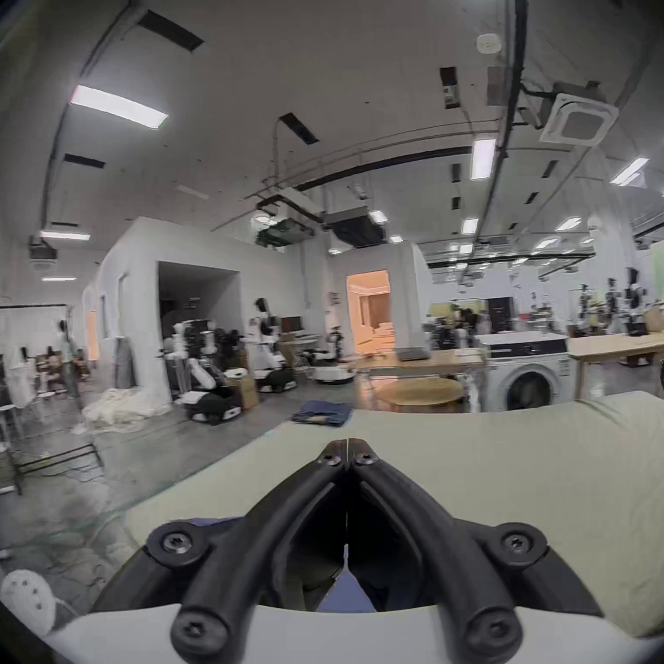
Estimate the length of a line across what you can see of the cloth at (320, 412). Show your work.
True size ~ 25.5 cm
Edge pixels: (299, 410), (349, 415)
Size in pixels = sqrt((349 - 299)**2 + (415 - 410)**2) = 50 px
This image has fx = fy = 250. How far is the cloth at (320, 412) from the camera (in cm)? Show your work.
Depth = focal length * true size / size in pixels = 250 * 25.5 / 50 = 127.5 cm
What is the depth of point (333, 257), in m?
7.050
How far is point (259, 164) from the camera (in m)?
5.203
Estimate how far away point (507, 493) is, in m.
0.464
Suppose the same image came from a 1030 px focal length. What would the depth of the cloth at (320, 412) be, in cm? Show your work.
Depth = focal length * true size / size in pixels = 1030 * 25.5 / 50 = 525.3 cm
